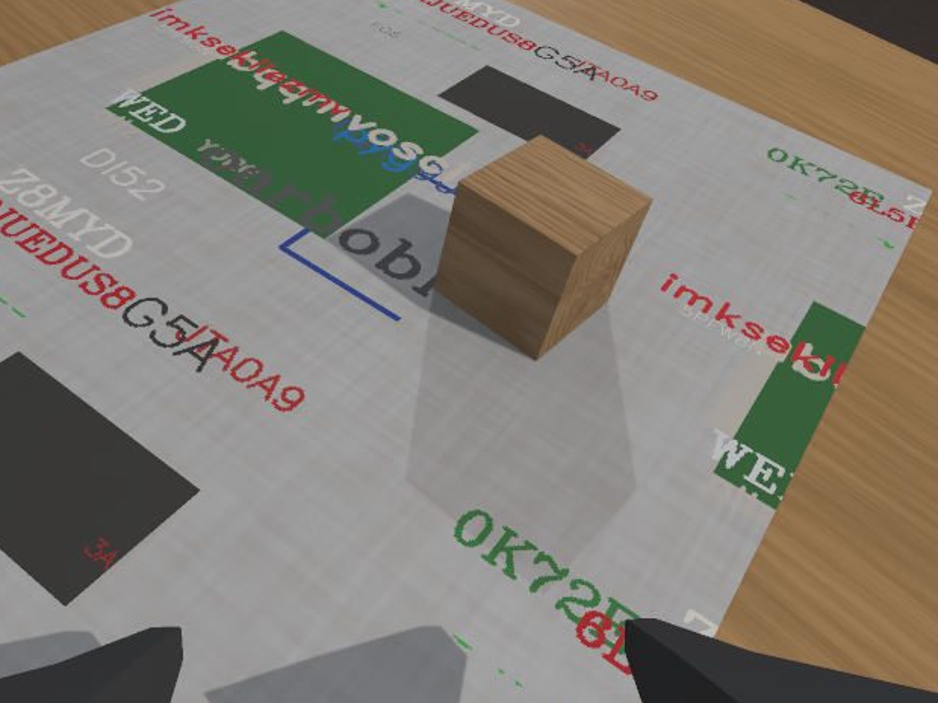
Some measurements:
<question>Next target the cube: what gripper-frame move gets the fingertips there?</question>
<answer>Right by 1.5 inches, up by 2.9 inches, forward by 3.5 inches.</answer>
<question>How big is the gap between the gripper tips and point <704, 455>?</question>
<answer>4.8 inches.</answer>
<question>Question for the scene: gripper goes 8 inches ahead in its facing direction — is point <628, 371> still beyond it?</question>
<answer>Nope.</answer>
<question>From the wrist camera, does point <628, 371> show up left or right of the gripper?</question>
<answer>Right.</answer>
<question>Could you work out how far sideways the hand has to go to line up with point <368, 691>?</question>
<answer>Left by 0.3 inches.</answer>
<question>Along the direction of approach, how far does point <368, 691> lie ahead of the tips?</question>
<answer>0.7 inches.</answer>
